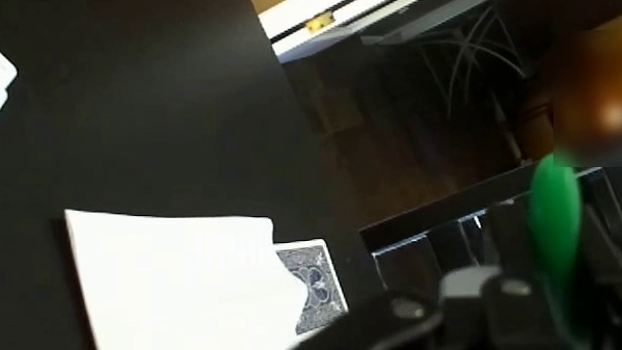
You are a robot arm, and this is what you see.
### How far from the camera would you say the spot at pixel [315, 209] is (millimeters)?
580 mm

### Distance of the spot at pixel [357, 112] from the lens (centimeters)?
373.4 cm

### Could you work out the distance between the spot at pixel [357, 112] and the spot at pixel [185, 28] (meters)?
3.237 m

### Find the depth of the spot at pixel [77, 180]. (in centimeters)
36.3 cm

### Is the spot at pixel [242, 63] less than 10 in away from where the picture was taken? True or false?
false

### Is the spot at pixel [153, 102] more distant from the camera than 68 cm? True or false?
false

